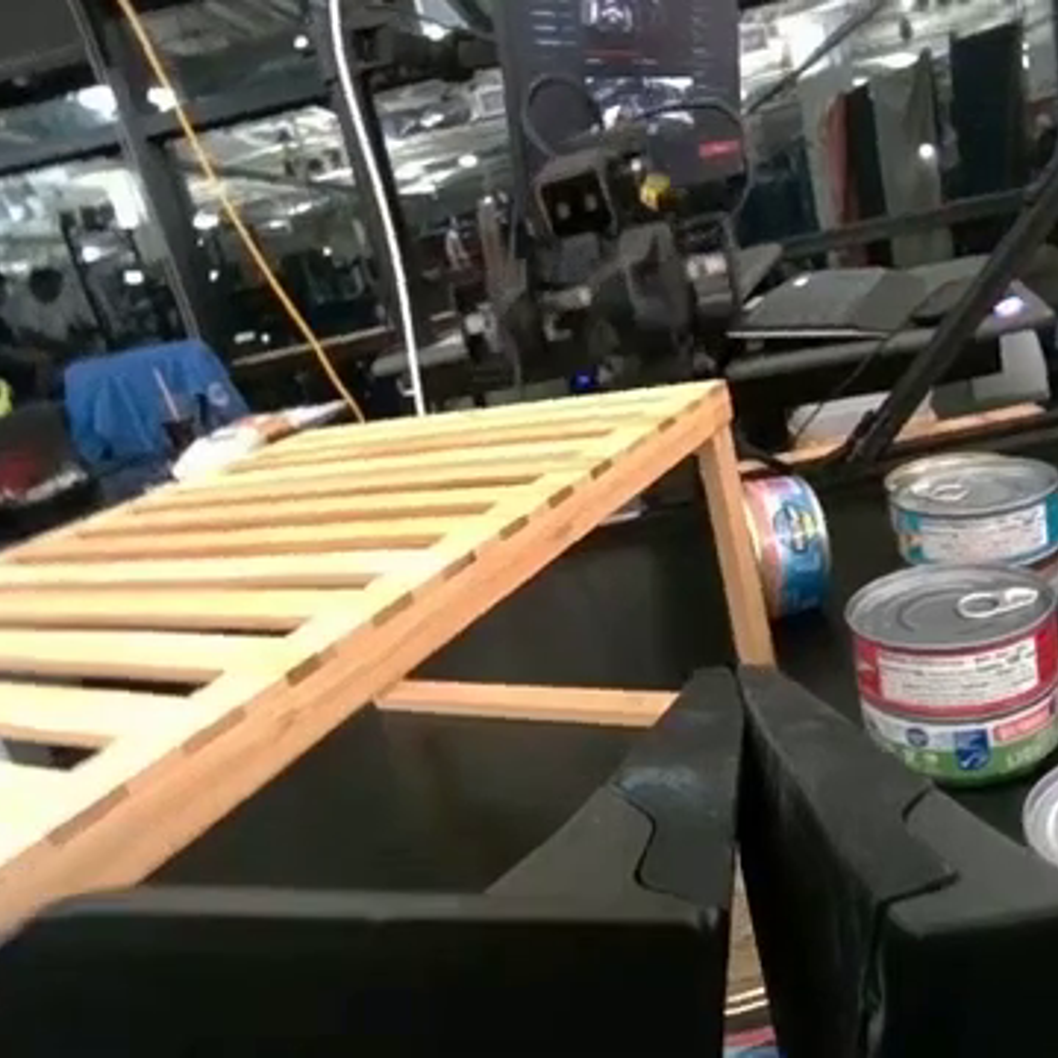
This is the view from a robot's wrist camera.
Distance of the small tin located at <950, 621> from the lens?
0.388 m
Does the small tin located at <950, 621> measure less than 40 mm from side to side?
no
